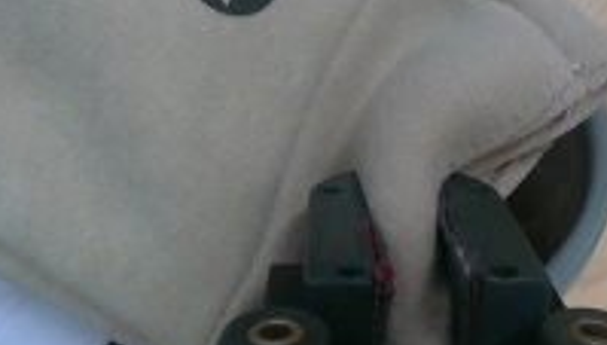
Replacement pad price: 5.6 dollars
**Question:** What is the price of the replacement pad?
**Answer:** 5.6 dollars

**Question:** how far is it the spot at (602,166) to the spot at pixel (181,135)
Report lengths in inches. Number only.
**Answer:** 2.9

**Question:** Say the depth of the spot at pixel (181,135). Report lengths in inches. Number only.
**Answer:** 4.9

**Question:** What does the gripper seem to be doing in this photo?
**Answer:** Gripping a piece of cloth

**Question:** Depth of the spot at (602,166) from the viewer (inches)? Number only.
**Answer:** 3.9

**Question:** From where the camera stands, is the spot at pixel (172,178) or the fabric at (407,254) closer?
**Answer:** fabric at (407,254)

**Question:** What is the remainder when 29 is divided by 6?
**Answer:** The remainder is 5.

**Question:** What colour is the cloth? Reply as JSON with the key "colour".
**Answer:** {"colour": "beige"}

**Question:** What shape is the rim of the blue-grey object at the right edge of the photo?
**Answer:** Curved, like part of a circle

